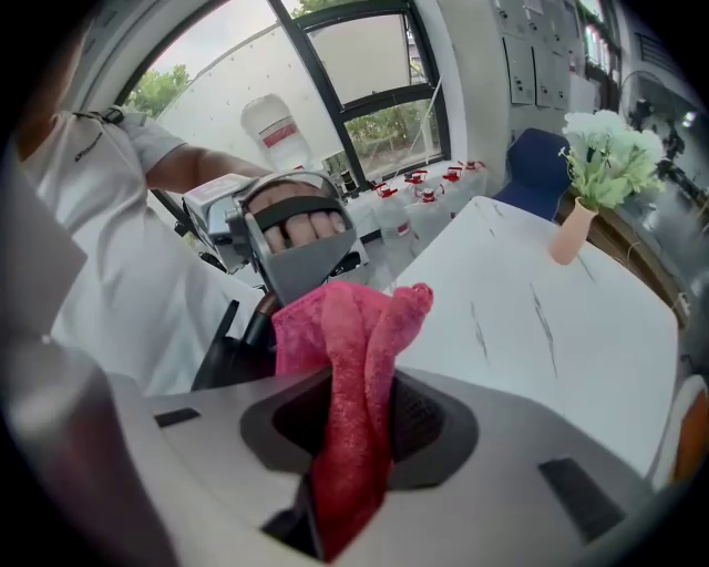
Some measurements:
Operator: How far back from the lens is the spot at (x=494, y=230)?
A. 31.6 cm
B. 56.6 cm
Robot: A.
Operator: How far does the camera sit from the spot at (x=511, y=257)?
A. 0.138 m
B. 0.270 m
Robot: B.
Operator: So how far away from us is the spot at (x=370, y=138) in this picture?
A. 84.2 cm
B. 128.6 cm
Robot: B.
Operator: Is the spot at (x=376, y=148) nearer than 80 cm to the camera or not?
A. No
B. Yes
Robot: A.
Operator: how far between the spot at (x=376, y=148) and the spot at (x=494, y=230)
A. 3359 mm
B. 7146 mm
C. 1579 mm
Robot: C.
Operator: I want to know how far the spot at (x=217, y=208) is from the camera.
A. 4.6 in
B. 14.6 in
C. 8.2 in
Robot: A.
